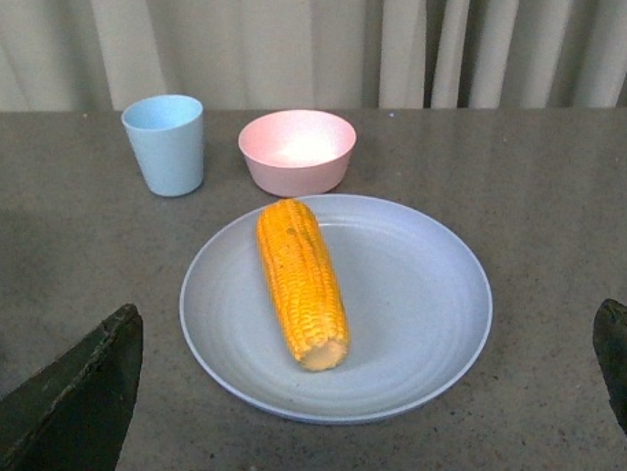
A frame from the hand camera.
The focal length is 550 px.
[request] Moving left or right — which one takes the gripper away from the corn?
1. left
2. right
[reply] 2
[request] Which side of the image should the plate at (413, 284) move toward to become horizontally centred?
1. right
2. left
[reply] 2
